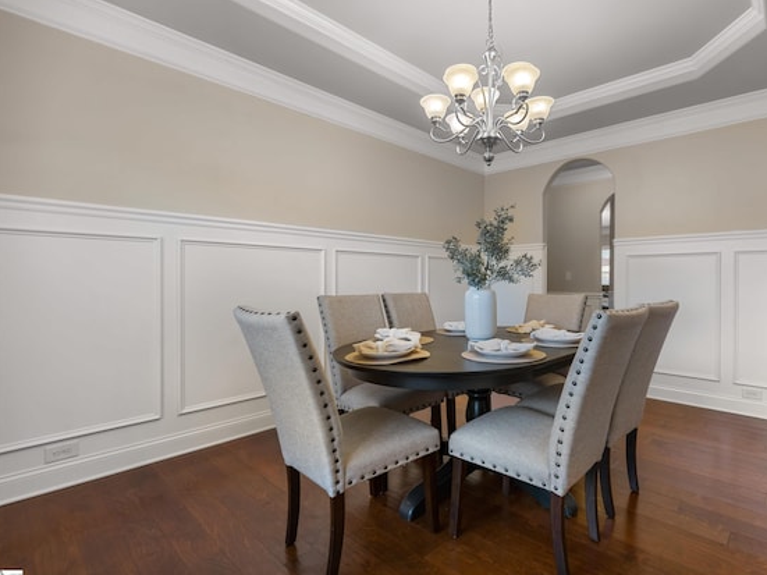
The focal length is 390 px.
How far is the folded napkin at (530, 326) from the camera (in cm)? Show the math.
Opposite edges: (508, 331), (546, 322)
True size ≈ 23.5 cm
Apparent size = √((546 − 508)² + (331 − 322)²) = 39 px
Distance from the camera = focal length × true size ÷ apparent size = 390 × 23.5 ÷ 39 = 235.0 cm
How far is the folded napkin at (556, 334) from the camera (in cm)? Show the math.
Opposite edges: (531, 332), (580, 339)
True size ≈ 24.2 cm
Apparent size = √((580 − 531)² + (339 − 332)²) = 49 px
Distance from the camera = focal length × true size ÷ apparent size = 390 × 24.2 ÷ 49 = 192.6 cm
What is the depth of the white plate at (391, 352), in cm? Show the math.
Opposite edges: (354, 349), (420, 348)
True size ≈ 26.6 cm
Apparent size = √((420 − 354)² + (349 − 348)²) = 66 px
Distance from the camera = focal length × true size ÷ apparent size = 390 × 26.6 ÷ 66 = 157.2 cm
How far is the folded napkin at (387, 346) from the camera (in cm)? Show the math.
Opposite edges: (355, 349), (420, 344)
True size ≈ 26.8 cm
Apparent size = √((420 − 355)² + (349 − 344)²) = 65 px
Distance from the camera = focal length × true size ÷ apparent size = 390 × 26.8 ÷ 65 = 160.8 cm
